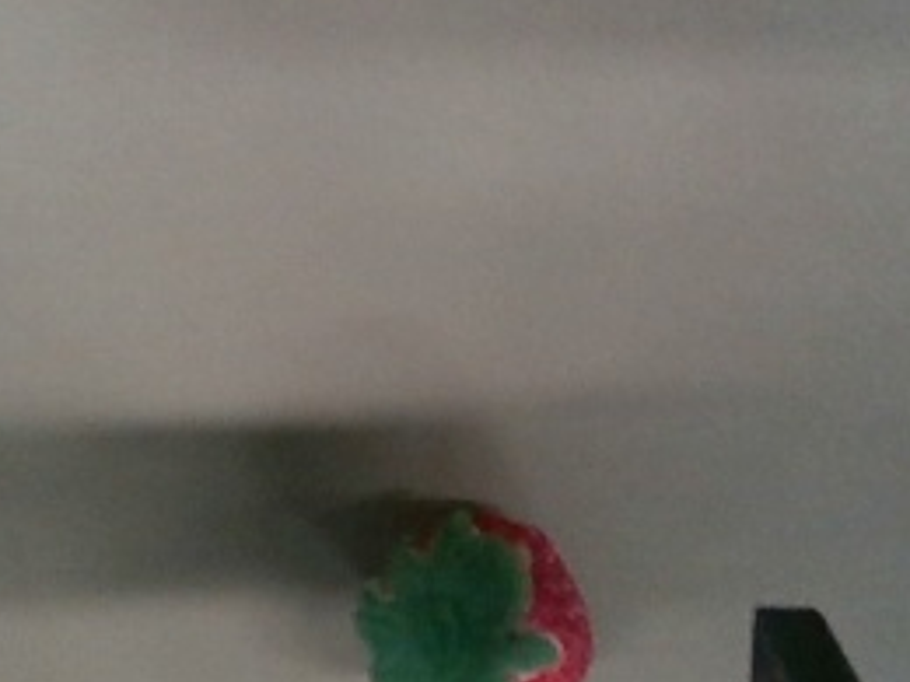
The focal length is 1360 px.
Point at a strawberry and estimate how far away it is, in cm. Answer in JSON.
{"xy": [474, 617], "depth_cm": 18.0}
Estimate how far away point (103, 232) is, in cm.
18.1
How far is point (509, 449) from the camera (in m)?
0.197
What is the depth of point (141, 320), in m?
0.185
